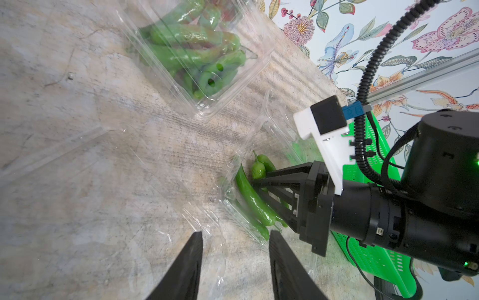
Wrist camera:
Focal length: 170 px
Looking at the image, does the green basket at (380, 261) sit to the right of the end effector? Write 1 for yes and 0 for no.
1
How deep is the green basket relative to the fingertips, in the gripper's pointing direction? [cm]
About 11.7 cm.
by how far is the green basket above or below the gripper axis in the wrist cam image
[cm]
Down by 21.8 cm.
